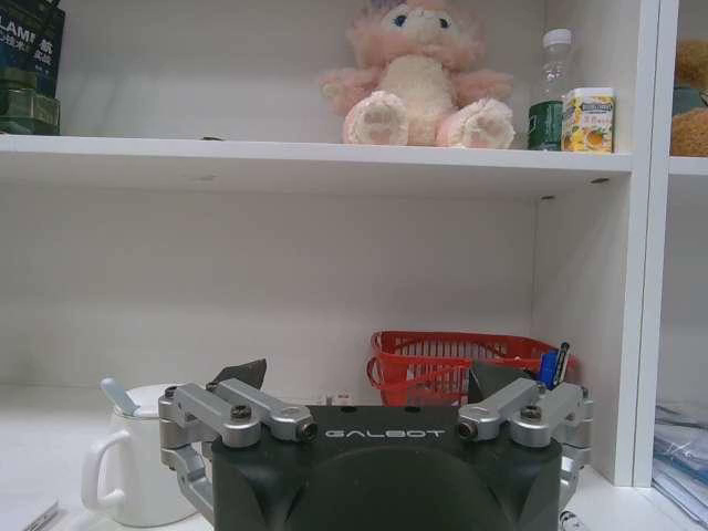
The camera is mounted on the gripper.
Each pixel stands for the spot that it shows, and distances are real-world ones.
How far off is pixel (20,141) from pixel (49,488)?

approx. 35.4cm

please estimate depth for pixel (49,488)

approx. 41.0cm

Out of pixel (258,289) and pixel (486,142), which one is the farther away?

pixel (258,289)

